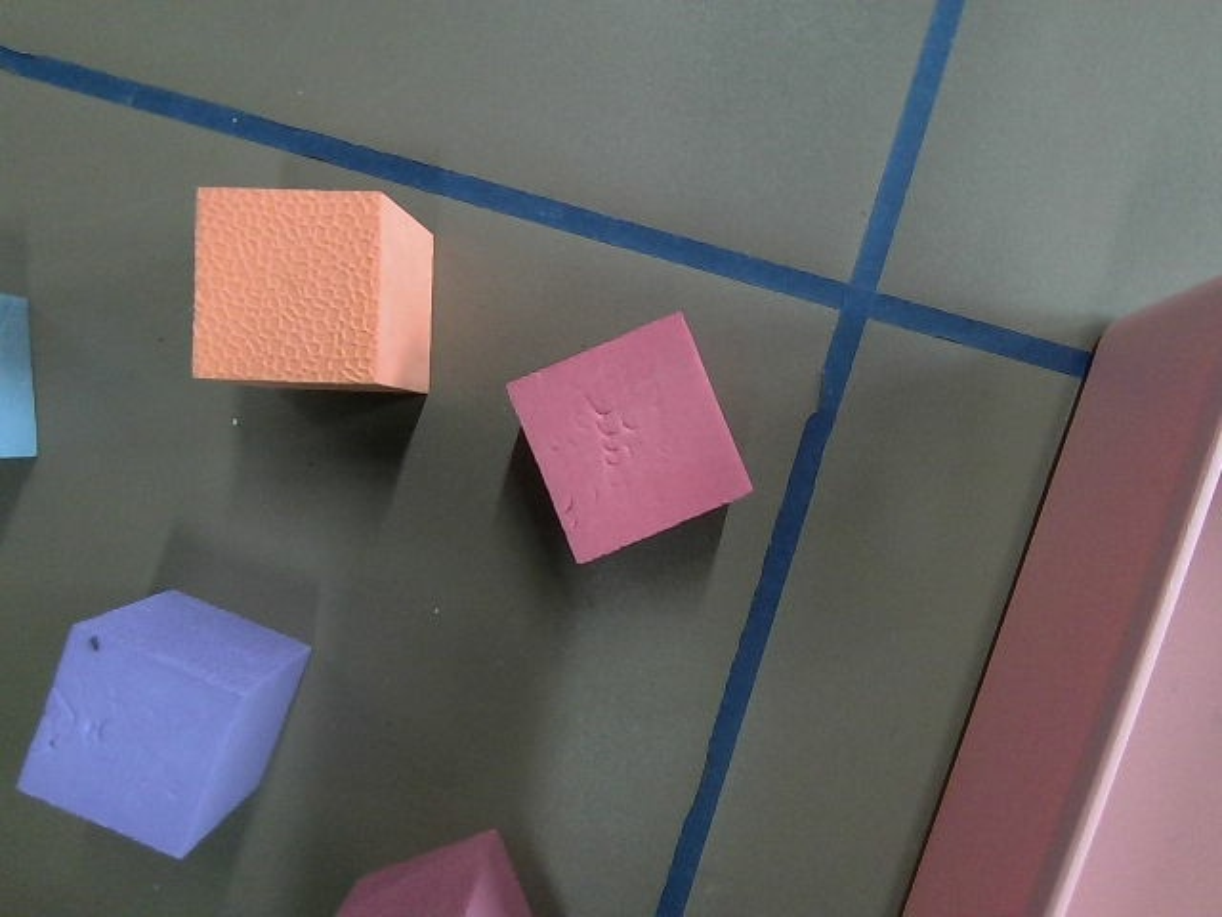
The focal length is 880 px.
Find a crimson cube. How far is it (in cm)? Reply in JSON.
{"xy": [627, 438], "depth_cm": 27.6}
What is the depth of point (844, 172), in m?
0.33
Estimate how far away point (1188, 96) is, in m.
0.32
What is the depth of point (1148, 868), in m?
0.33
